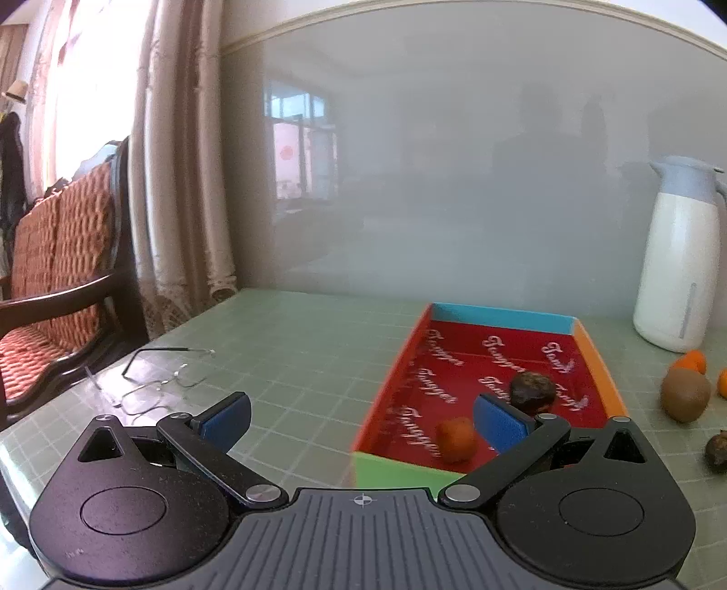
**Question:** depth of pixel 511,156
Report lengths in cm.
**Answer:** around 44.8cm

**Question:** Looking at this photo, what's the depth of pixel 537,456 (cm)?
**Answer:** around 7.2cm

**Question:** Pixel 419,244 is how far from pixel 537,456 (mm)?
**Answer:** around 504mm

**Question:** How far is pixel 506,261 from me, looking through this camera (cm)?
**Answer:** around 50.6cm

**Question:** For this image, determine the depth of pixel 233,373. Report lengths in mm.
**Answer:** around 350mm

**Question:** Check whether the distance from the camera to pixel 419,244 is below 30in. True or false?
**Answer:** true

